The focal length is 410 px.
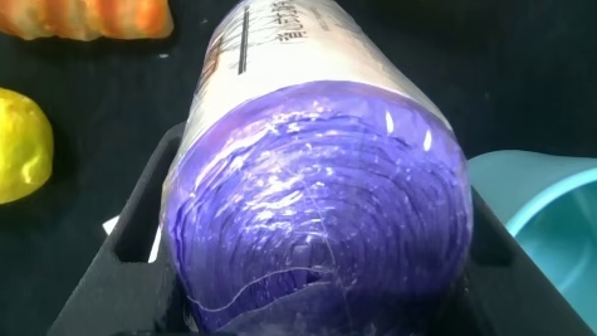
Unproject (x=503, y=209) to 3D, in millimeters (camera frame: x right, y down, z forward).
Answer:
(61, 12, 127)

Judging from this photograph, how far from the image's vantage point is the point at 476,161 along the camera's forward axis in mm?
190

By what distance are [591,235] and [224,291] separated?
6.98 inches

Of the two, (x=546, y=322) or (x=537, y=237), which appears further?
(x=537, y=237)

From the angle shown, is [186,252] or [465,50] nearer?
[186,252]

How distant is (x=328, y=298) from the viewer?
0.083 metres

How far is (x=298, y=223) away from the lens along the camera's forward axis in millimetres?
76

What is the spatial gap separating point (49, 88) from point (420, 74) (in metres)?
0.199

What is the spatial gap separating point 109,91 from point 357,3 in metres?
0.138

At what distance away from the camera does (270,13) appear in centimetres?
13.5

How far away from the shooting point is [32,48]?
0.212 meters

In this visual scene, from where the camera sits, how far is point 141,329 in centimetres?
7.1

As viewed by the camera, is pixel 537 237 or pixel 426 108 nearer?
pixel 426 108

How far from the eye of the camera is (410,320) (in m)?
0.091

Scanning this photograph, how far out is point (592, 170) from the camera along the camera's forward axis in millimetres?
116

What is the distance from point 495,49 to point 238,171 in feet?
0.588

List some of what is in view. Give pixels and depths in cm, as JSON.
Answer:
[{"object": "pale blue mug", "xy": [585, 213], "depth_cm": 18.8}, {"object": "purple roll", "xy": [306, 112], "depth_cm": 7.3}]

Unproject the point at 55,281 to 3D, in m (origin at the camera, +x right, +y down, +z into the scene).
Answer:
(-0.140, 0.065, 0.226)
